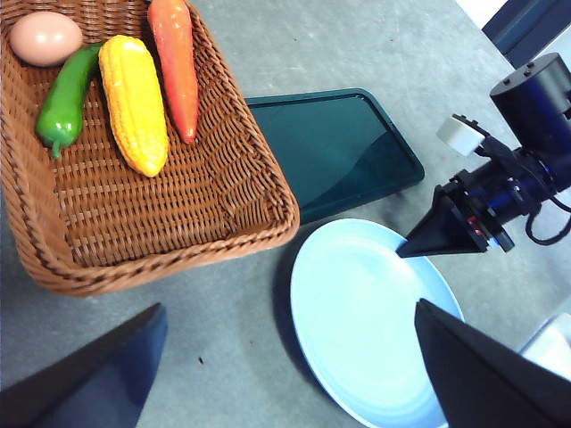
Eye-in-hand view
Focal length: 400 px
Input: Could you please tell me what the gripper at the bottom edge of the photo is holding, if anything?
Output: The gripper's dark fingers are open and don't appear to be holding anything.
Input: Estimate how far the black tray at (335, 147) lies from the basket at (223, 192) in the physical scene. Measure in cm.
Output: about 18.2 cm
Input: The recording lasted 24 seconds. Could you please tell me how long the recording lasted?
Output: The recording lasted 24 seconds.
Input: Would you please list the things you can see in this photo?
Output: There is a woven basket holding a corn cob, a green pepper, a red-orange vegetable and a pinkish-brown rounded item, along with a dark tray, a pale plate and a black robot arm on a grey surface.
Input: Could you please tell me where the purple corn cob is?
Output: The corn cob is yellow, and it's in the basket.
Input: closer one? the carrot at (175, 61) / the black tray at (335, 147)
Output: the carrot
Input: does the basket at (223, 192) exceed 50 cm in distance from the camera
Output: no
